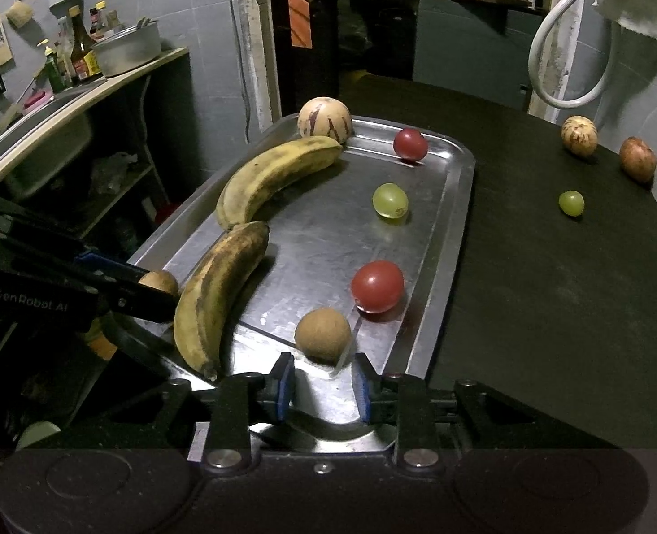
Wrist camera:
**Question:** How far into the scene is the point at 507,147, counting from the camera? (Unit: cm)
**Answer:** 33.1

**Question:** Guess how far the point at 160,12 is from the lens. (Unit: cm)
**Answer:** 68.9

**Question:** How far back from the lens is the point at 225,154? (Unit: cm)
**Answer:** 103.9

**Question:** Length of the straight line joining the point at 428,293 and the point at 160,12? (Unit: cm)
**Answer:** 107.5

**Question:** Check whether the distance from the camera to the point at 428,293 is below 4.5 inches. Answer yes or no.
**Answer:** No.

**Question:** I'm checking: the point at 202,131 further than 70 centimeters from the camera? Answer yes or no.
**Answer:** Yes.

